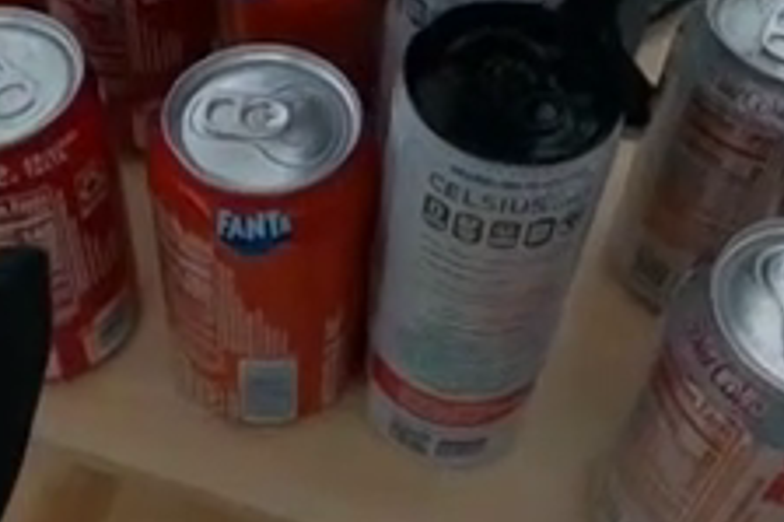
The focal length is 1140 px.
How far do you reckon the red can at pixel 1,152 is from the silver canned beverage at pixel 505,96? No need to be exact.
Close to 0.13 m.
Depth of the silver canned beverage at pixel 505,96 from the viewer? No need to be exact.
The silver canned beverage at pixel 505,96 sits about 0.28 m away.
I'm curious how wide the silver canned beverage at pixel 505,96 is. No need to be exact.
About 0.05 m across.
